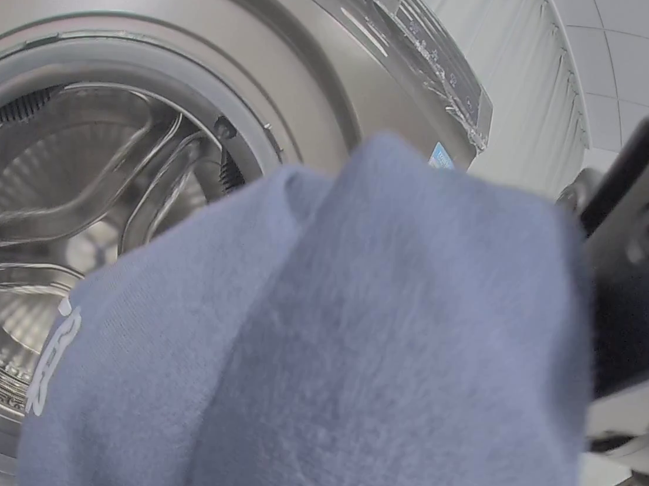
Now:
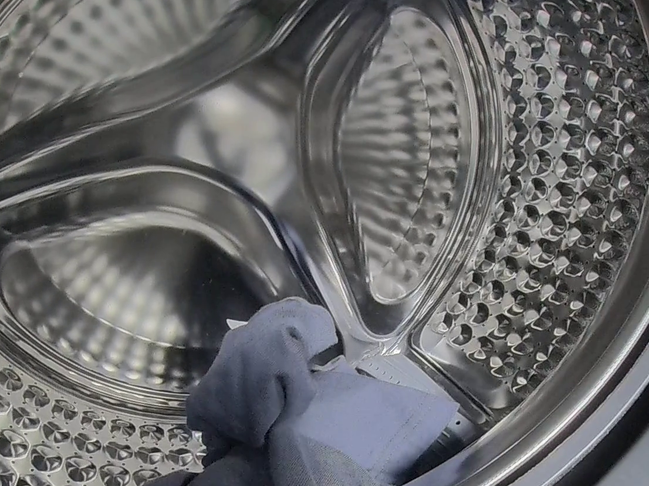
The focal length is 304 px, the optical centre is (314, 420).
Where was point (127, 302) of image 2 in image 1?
[28, 329]
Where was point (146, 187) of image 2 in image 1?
[46, 273]
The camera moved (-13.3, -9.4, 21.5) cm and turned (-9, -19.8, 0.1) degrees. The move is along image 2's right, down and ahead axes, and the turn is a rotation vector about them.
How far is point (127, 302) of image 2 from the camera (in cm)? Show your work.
Match in image 1: (28, 329)
Lens distortion: too large to triangulate
Depth ≈ 21.2 cm
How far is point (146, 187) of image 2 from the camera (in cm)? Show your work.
Match in image 1: (46, 273)
Lens distortion: too large to triangulate
Depth ≈ 16.4 cm
